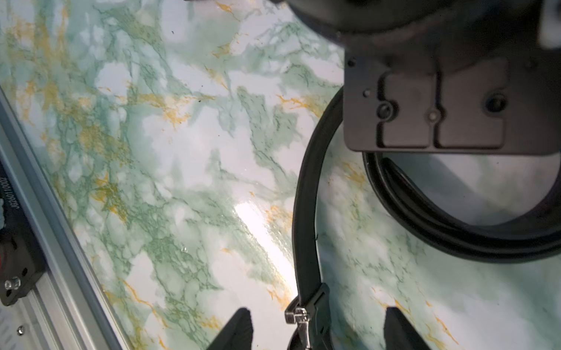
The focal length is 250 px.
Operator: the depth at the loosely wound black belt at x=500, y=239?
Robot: about 111 mm
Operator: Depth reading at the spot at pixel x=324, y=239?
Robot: about 178 mm
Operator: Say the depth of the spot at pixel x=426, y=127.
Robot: about 80 mm
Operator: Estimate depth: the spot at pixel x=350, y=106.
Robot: about 94 mm
